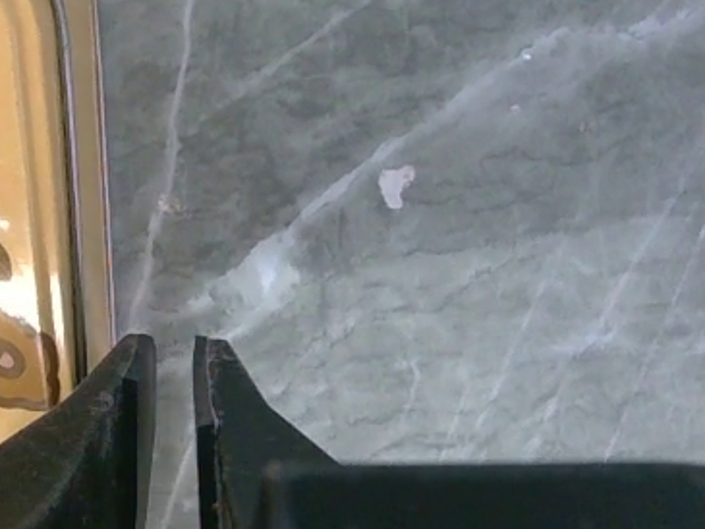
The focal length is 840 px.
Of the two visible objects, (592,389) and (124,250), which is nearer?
(124,250)

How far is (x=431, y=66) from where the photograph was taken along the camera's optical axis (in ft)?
0.60

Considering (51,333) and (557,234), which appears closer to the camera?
(51,333)

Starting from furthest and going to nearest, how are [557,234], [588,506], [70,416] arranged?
[557,234] > [70,416] > [588,506]

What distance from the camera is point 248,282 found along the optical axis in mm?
189

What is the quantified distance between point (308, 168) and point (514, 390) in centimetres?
7.3

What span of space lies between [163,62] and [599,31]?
92 millimetres

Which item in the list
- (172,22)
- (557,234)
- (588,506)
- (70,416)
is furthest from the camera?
(557,234)

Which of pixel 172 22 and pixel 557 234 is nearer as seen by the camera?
pixel 172 22

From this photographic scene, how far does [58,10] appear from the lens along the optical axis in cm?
11.0

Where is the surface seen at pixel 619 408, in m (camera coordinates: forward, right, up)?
(0.213, 0.062, -0.034)

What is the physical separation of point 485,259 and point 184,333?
2.76 inches

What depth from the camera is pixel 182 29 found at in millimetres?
171

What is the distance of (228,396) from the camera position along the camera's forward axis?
0.363 feet

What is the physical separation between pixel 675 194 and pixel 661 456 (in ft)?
0.21

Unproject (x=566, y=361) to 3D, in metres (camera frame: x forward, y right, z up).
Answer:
(0.207, 0.049, -0.023)

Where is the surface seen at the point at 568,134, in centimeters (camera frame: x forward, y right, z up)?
(19.2, 4.6, 2.8)

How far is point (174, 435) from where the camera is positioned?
0.644 feet

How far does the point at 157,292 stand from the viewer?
0.19 m

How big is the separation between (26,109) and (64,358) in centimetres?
3.8

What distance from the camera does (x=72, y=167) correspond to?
117 millimetres

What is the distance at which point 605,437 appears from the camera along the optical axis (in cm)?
21.5

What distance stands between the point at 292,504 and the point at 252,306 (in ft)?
0.51
